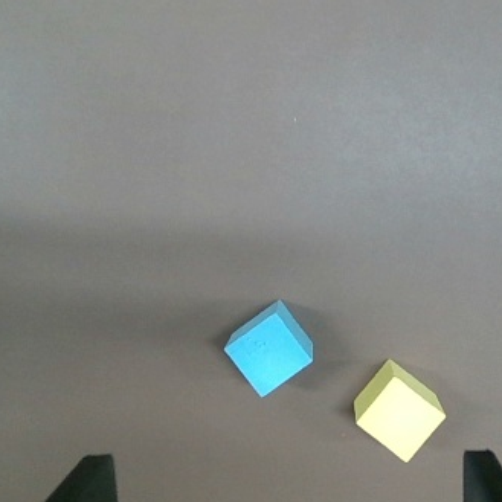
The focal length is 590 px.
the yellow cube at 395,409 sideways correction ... 8 cm to the right
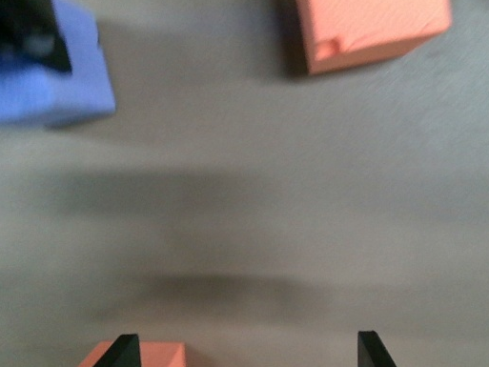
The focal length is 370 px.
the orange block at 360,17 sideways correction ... 5 cm to the right
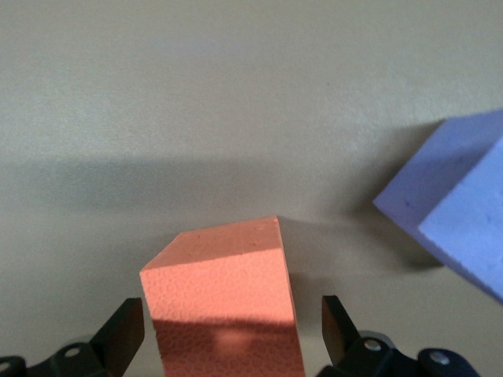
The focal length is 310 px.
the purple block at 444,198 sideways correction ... 8 cm to the right
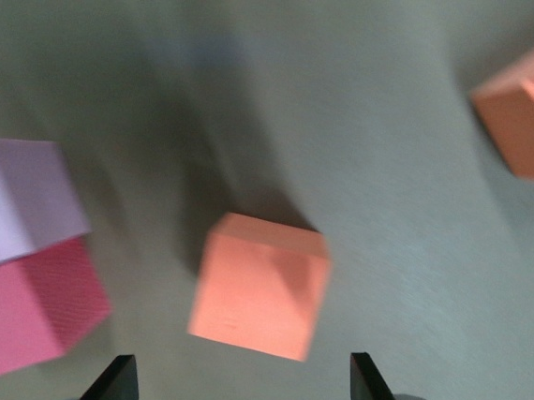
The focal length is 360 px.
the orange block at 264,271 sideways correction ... 1 cm to the right
